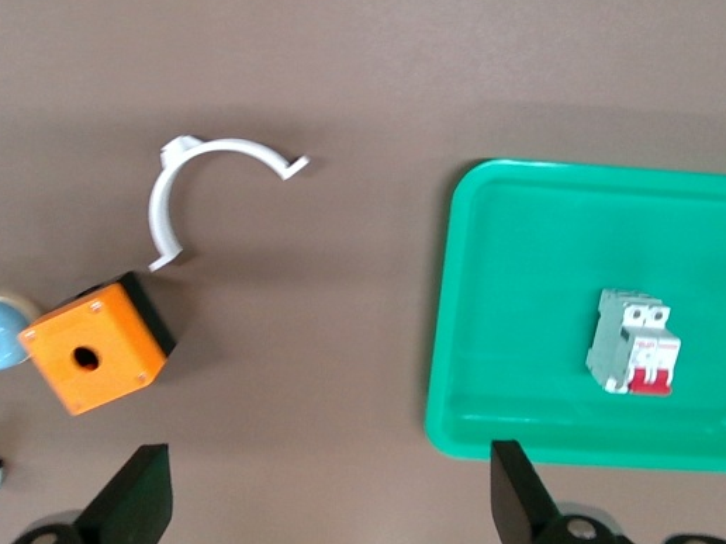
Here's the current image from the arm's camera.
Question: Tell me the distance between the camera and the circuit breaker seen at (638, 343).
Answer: about 16.0 inches

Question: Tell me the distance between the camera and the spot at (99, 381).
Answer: about 16.4 inches

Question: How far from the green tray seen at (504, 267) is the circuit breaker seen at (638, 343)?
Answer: about 4.5 inches

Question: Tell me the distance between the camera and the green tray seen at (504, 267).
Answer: about 17.8 inches

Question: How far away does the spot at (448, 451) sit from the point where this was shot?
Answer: about 18.9 inches

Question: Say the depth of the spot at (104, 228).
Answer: about 17.4 inches

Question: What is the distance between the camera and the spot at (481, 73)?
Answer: about 15.8 inches

